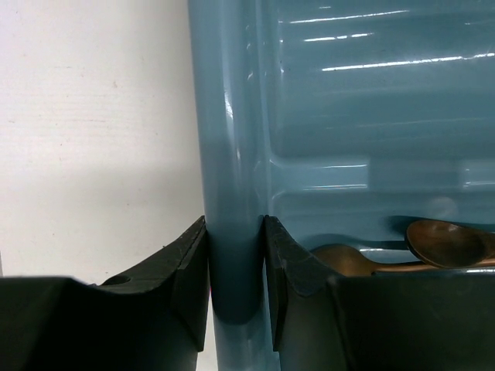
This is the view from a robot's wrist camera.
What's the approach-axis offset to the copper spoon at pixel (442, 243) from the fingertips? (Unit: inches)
0.4 inches forward.
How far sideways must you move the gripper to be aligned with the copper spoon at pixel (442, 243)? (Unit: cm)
Probably 12.6 centimeters to the right.
